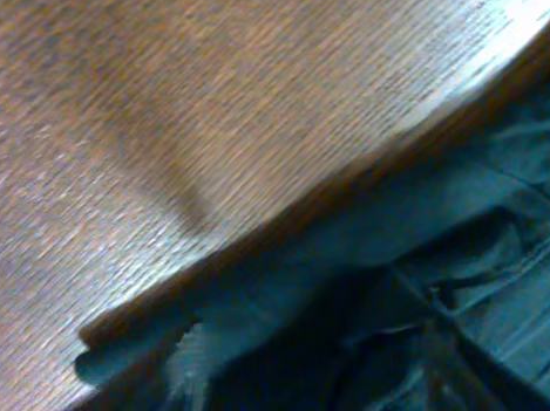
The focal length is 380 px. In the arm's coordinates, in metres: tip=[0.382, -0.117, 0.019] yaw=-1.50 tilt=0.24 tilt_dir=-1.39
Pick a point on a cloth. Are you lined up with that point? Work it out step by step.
Cloth: at (532, 225)
Spot straight below the gripper: (295, 276)
Offset right in the image ≈ 0.079 m
Offset up in the image ≈ 0.011 m
Image right, in the arm's axes = (cos(yaw), sin(yaw)) = (cos(-1.50), sin(-1.50)) = (0.071, -0.997)
Image up, in the arm's axes = (-sin(yaw), cos(yaw)) = (0.997, 0.071)
Move = offset right × image right + offset up × image up = 0.079 × (0.071, -0.997) + 0.011 × (0.997, 0.071) = (0.017, -0.078) m
New position = tip + move = (0.382, -0.117) + (0.017, -0.078) = (0.399, -0.195) m
Distance to move = √(0.017² + (-0.078)²) = 0.080 m
Lined up (within 0.02 m)? 0.080 ≥ 0.02, so no
